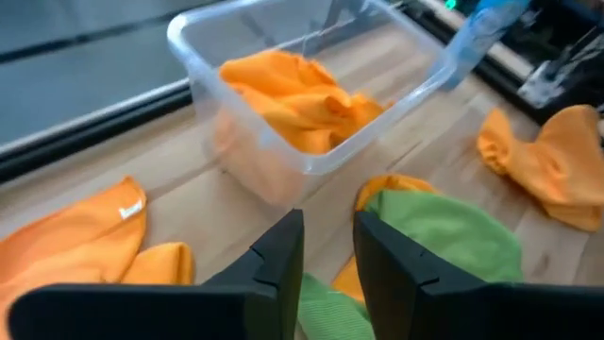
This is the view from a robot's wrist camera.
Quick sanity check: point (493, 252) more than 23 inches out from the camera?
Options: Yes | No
No
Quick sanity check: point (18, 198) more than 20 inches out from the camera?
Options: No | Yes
No
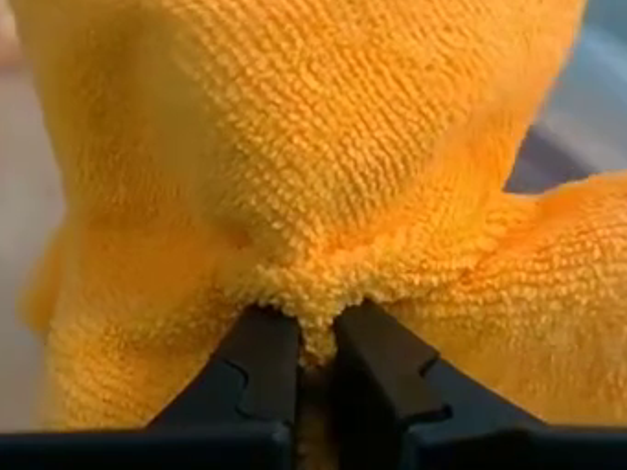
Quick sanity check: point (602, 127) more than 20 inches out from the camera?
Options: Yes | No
No
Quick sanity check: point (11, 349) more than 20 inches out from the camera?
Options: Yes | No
No
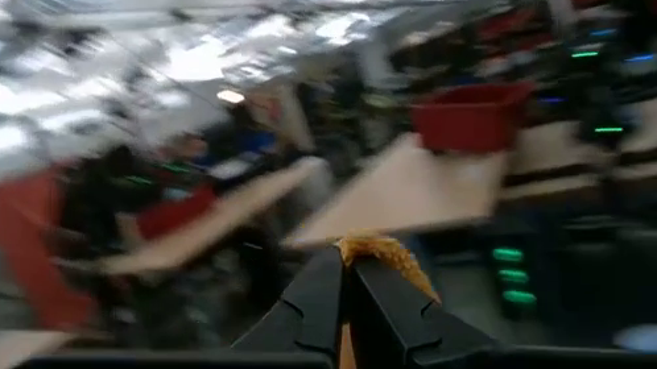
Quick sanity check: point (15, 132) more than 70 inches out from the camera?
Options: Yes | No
Yes
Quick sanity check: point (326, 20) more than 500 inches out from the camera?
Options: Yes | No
No
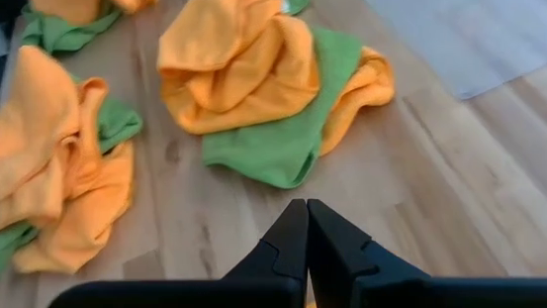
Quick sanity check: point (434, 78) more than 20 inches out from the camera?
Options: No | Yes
No
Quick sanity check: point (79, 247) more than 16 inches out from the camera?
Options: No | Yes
No
